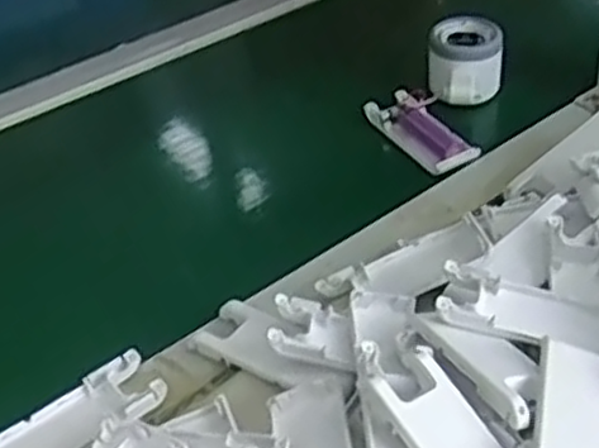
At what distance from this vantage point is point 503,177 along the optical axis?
0.652 m

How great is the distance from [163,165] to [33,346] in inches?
10.81

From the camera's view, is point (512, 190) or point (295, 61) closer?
point (512, 190)

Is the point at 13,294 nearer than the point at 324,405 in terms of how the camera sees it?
No

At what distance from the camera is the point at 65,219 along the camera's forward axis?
1.074 meters

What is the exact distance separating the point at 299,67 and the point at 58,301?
1.333ft

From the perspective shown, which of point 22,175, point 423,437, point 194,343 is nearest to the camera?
point 423,437

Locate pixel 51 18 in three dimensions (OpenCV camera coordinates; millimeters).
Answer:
(-283, -236, 1058)

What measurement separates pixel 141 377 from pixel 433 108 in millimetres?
324

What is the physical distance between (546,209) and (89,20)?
70.7cm

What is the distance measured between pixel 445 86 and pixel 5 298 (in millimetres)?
638

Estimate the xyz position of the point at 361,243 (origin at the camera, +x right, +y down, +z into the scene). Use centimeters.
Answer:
(4.0, 1.3, 57.1)

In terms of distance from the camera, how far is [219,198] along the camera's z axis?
1067 millimetres

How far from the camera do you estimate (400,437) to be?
417mm

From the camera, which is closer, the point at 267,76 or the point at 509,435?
the point at 509,435

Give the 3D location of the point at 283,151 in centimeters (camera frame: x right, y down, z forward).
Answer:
(-2.1, -9.8, 122.0)

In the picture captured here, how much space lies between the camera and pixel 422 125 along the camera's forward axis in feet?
2.238

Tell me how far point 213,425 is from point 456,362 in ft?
0.420

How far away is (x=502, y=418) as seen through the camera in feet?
1.379

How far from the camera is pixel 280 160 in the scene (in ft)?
4.031

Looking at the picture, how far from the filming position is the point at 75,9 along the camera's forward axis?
1067 mm

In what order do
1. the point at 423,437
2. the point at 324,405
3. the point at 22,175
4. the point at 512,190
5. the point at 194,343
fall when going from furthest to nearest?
the point at 22,175
the point at 512,190
the point at 194,343
the point at 324,405
the point at 423,437

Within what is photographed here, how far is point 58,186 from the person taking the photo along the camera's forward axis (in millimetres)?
1064
